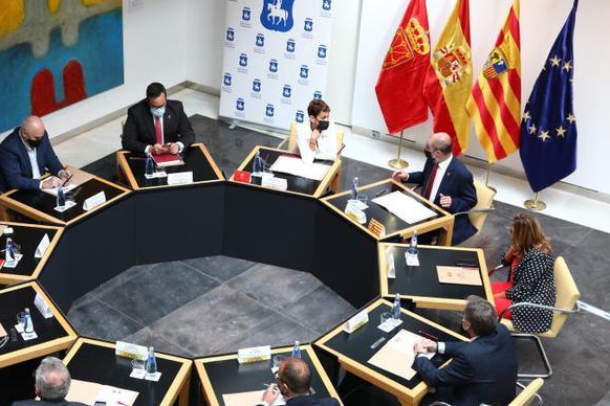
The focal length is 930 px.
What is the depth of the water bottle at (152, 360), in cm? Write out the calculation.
Edge pixels: (149, 346), (153, 374)
True size ≈ 17.5 cm
Apparent size = √((153 − 149)² + (374 − 346)²) = 28 px
Depth = focal length × true size ÷ apparent size = 930 × 17.5 ÷ 28 = 581.2 cm
